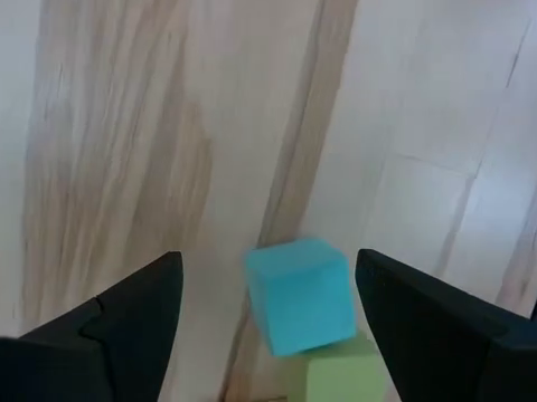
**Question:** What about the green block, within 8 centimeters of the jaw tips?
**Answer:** yes

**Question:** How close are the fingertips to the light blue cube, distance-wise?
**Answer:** approximately 1.2 centimeters

